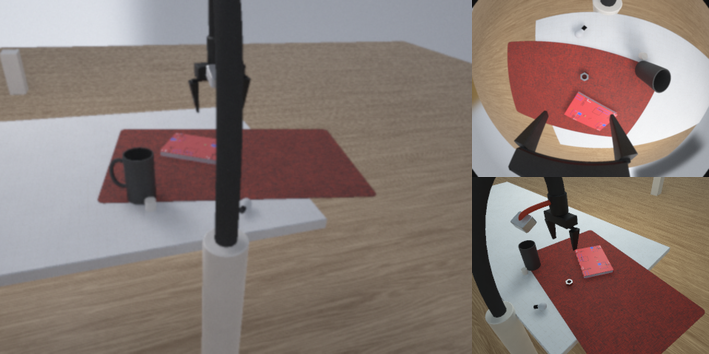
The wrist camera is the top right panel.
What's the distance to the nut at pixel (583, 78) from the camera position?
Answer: 0.292 m.
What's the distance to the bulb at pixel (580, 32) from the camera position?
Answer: 0.215 m.
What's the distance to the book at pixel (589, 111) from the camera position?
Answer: 0.340 m.
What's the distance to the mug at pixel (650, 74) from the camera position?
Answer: 0.185 m.
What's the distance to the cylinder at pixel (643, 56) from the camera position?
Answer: 0.232 m.
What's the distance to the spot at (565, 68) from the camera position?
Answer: 0.287 m.
